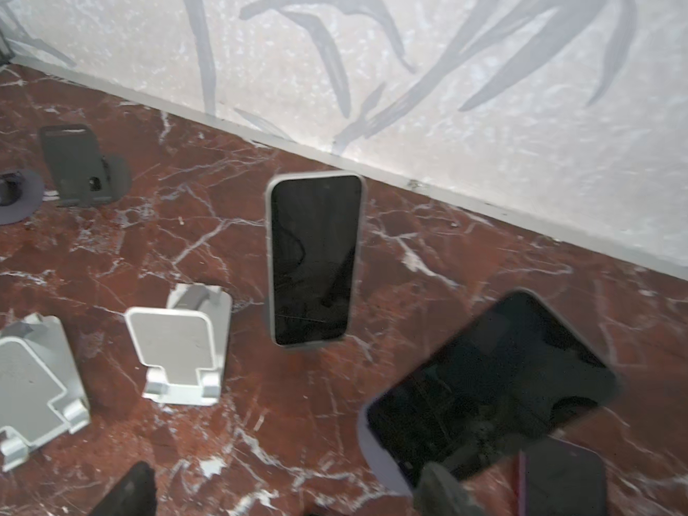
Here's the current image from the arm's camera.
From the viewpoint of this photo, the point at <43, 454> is 25.6 cm away.
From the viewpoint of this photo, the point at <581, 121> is 42.9 cm away.
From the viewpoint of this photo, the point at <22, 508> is 23.5 cm away.
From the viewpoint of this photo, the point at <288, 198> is 24.8 cm away.
